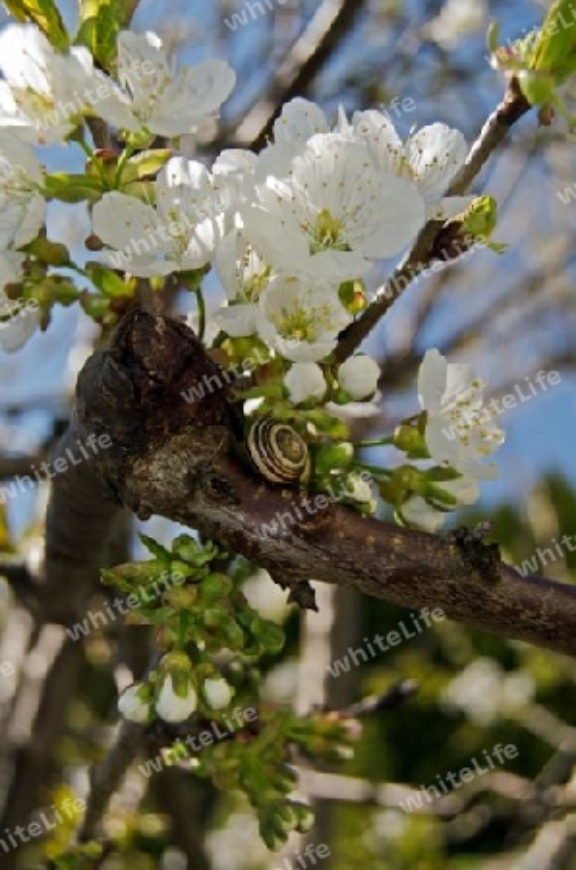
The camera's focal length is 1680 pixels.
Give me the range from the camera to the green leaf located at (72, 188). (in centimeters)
35.4 centimeters
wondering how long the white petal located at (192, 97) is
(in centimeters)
2.2 centimeters
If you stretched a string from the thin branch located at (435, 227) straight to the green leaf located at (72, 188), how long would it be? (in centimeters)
7.8 centimeters
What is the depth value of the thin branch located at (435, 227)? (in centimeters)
36.3 centimeters
